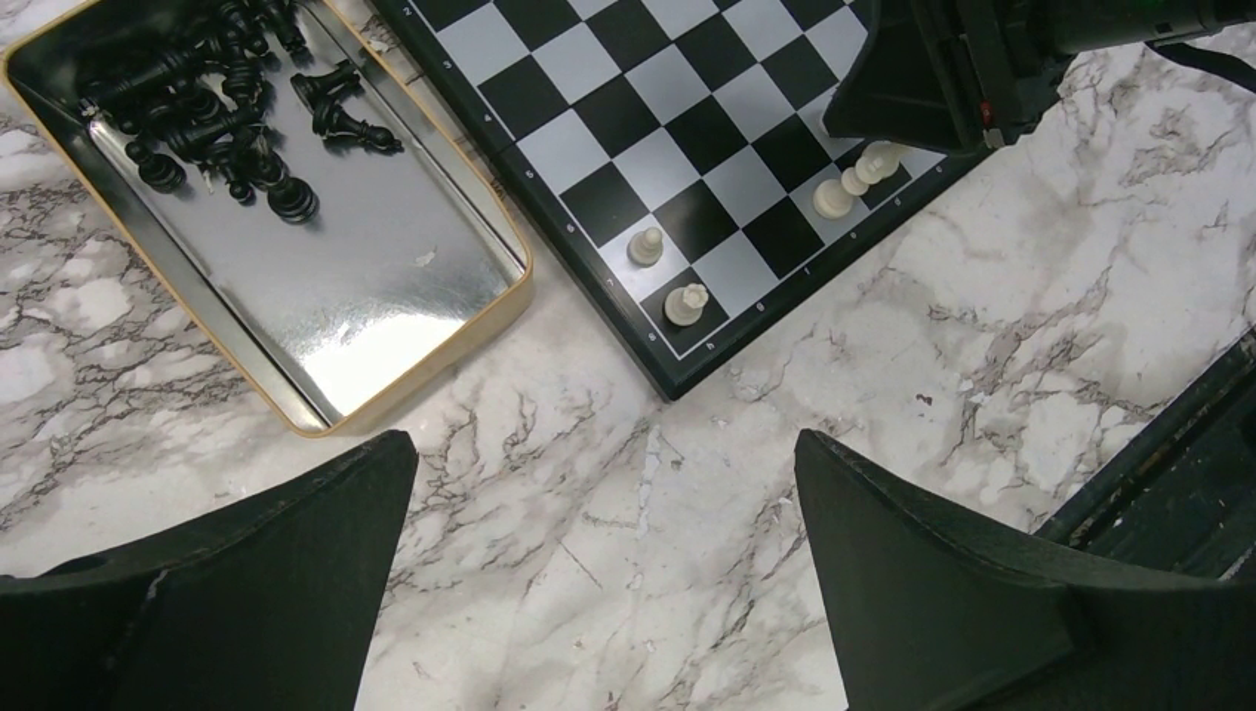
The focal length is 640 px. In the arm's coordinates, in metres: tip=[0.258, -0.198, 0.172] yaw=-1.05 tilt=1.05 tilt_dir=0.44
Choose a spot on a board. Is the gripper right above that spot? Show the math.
Board: pixel (639, 104)
Where the gripper would land: (567, 459)
Gap right in the image: about 0.030 m
Gap up in the image: about 0.171 m
Image right, in the arm's axes = (cos(yaw), sin(yaw)) = (cos(-1.05), sin(-1.05)) = (0.498, -0.867)
Image up, in the arm's axes = (-sin(yaw), cos(yaw)) = (0.867, 0.498)
Move = gap right * image right + gap up * image up = 0.030 * (0.498, -0.867) + 0.171 * (0.867, 0.498) = (0.163, 0.059) m
Goal = tip + move = (0.258, -0.198) + (0.163, 0.059) = (0.421, -0.139) m
Distance to move = sqrt(0.163^2 + 0.059^2) = 0.173 m
Lined up (within 0.02 m)? 0.173 >= 0.02, so no
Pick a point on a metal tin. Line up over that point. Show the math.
Metal tin: pixel (347, 302)
Where the gripper would land: (567, 459)
Gap right in the image: about -0.102 m
Gap up in the image: about 0.071 m
Image right, in the arm's axes = (cos(yaw), sin(yaw)) = (cos(-1.05), sin(-1.05)) = (0.498, -0.867)
Image up, in the arm's axes = (-sin(yaw), cos(yaw)) = (0.867, 0.498)
Move = gap right * image right + gap up * image up = -0.102 * (0.498, -0.867) + 0.071 * (0.867, 0.498) = (0.011, 0.124) m
Goal = tip + move = (0.258, -0.198) + (0.011, 0.124) = (0.269, -0.074) m
Distance to move = sqrt(0.011^2 + 0.124^2) = 0.124 m
Lined up before moving (within 0.02 m)? 0.124 >= 0.02, so no
